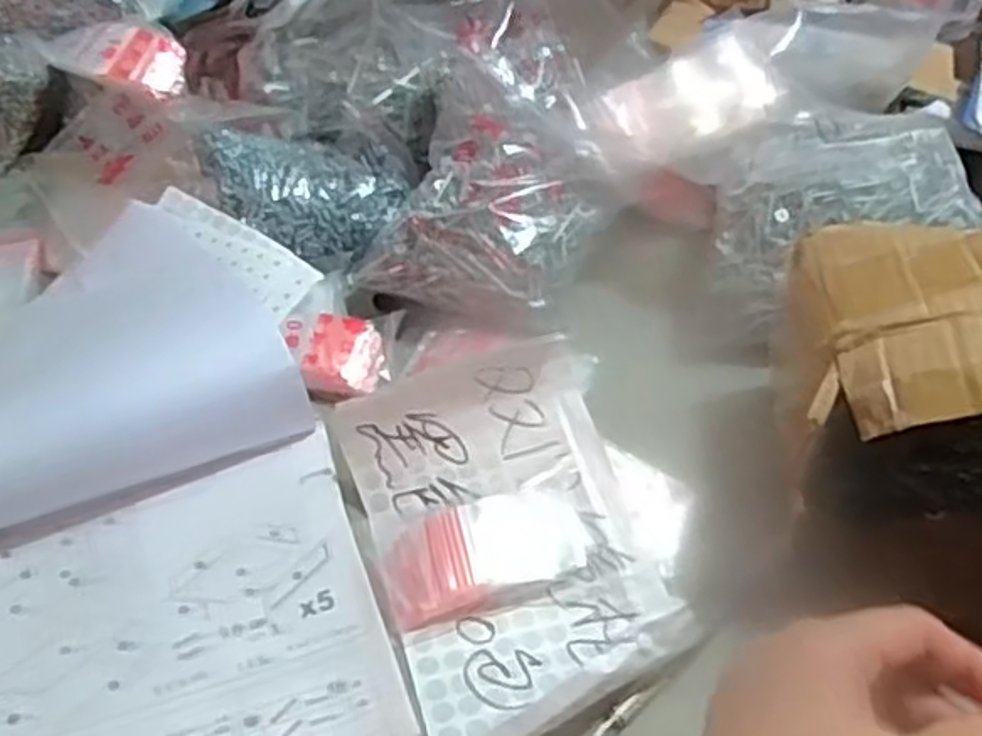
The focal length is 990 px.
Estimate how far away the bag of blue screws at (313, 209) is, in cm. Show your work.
Edge pixels: (197, 134), (376, 237)
Actual size ~ 13.6 cm
Size in pixels = sqrt((376 - 197)**2 + (237 - 134)**2) = 207 px
Depth = focal length * actual size / size in pixels = 990 * 13.6 / 207 = 65.0 cm
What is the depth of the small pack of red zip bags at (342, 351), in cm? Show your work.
Edge pixels: (300, 357), (386, 357)
Actual size ~ 5.0 cm
Size in pixels = 386 - 300 = 86 px
Depth = focal length * actual size / size in pixels = 990 * 5.0 / 86 = 57.6 cm
